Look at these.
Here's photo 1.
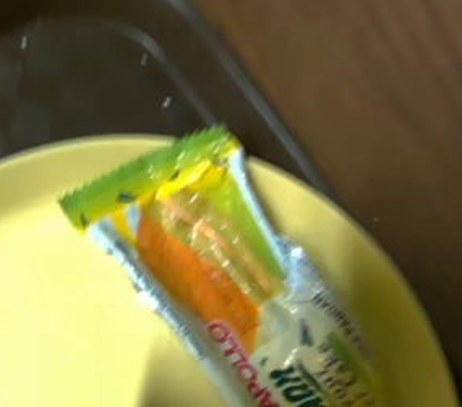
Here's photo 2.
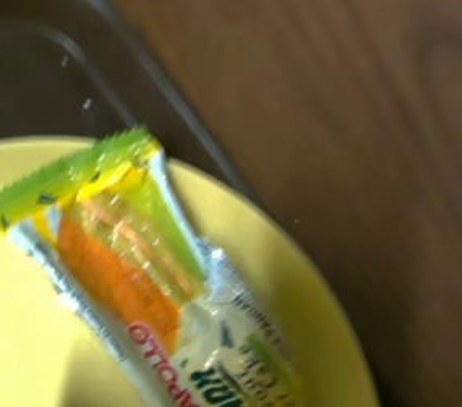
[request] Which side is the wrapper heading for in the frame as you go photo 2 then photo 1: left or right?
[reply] right
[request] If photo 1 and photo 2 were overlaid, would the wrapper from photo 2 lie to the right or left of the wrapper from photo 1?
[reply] left
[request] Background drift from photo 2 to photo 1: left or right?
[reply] right
